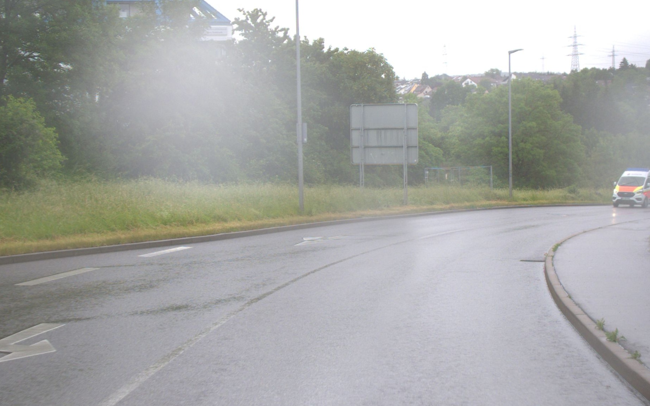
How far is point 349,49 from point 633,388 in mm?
70176

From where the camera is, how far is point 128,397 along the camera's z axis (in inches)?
336

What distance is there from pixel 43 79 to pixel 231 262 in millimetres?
30690

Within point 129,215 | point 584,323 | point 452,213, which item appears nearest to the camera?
point 584,323

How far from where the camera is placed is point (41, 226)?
23.4 meters

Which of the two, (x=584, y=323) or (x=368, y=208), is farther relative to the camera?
(x=368, y=208)

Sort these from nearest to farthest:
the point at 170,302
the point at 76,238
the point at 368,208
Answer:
the point at 170,302 → the point at 76,238 → the point at 368,208

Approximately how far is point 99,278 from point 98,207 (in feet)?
30.9

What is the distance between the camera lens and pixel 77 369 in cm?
986

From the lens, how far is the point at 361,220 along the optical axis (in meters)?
39.6

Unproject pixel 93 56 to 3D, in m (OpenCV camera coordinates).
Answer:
(-9.48, -5.93, 49.62)

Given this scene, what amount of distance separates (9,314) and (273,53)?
197 ft

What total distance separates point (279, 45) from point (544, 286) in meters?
56.3

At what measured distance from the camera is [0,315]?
43.9 feet

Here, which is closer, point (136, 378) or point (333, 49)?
point (136, 378)

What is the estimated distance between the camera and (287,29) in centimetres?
7273

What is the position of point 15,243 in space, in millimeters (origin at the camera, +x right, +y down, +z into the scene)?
(-5439, 703, 21303)

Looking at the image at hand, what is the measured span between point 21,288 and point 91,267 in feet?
12.0

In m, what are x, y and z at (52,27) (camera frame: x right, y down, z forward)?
(-11.15, -7.14, 49.70)

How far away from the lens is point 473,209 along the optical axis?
5447cm

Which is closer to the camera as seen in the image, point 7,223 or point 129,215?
point 7,223

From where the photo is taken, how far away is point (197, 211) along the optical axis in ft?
101

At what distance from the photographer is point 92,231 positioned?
24.7 meters
